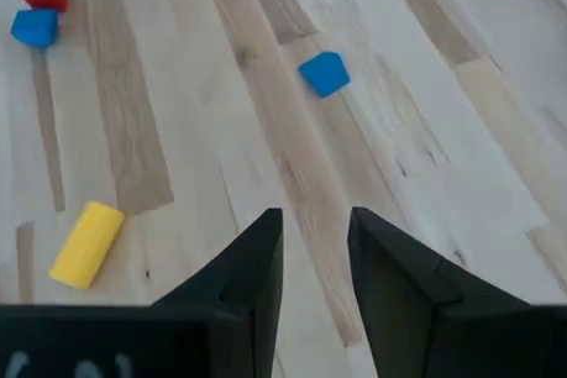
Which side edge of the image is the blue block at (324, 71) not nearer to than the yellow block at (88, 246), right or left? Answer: left
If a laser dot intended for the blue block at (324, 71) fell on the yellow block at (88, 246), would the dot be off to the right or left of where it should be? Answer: left
